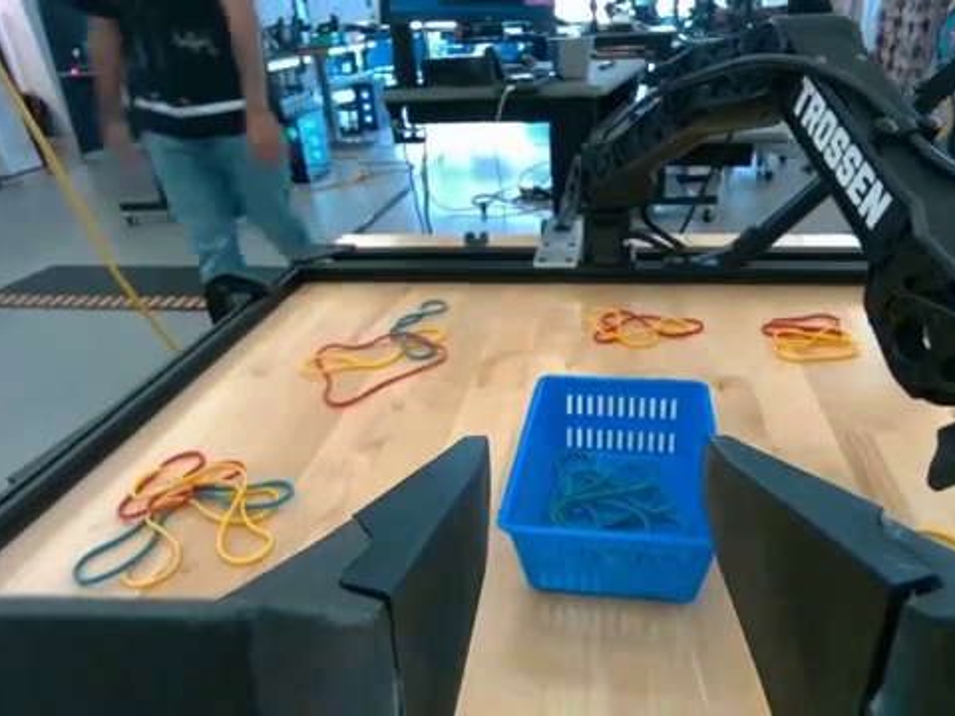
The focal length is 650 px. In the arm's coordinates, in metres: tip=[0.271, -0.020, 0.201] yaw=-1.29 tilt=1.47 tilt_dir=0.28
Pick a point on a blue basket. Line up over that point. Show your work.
Blue basket: pixel (633, 424)
Going straight down, the gripper lands: below the picture
Error right in the picture ≈ 0.048 m
Error up in the picture ≈ 0.289 m
Picture right, in the arm's axes = (cos(yaw), sin(yaw)) = (cos(-1.29), sin(-1.29)) = (0.277, -0.961)
Picture up, in the arm's axes = (-sin(yaw), cos(yaw)) = (0.961, 0.277)
Move = error right × picture right + error up × picture up = 0.048 × (0.277, -0.961) + 0.289 × (0.961, 0.277) = (0.291, 0.034) m
Target = tip + move = (0.271, -0.020) + (0.291, 0.034) = (0.562, 0.014) m
Length of the move = √(0.291² + 0.034²) = 0.293 m
Lined up before moving (within 0.02 m)? 0.293 ≥ 0.02, so no
